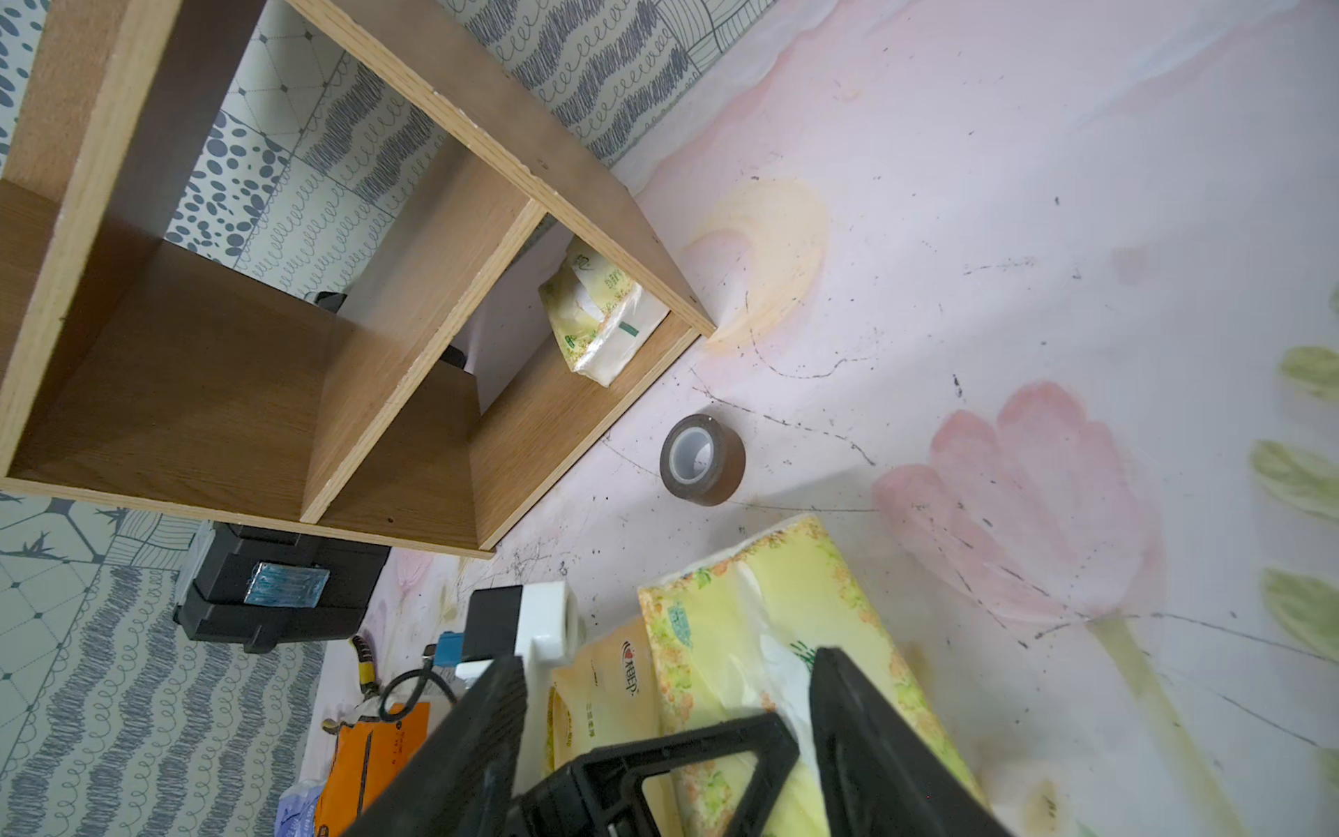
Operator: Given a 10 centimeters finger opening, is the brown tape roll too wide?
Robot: no
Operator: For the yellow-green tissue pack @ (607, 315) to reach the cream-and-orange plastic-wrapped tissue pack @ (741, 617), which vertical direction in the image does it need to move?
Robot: down
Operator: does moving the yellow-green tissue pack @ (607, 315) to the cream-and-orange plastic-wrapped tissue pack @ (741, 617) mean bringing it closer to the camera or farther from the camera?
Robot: closer
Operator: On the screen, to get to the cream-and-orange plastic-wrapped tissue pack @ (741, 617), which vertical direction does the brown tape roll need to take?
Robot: down
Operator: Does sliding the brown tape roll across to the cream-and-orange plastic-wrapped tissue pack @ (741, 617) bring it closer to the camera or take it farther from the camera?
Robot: closer
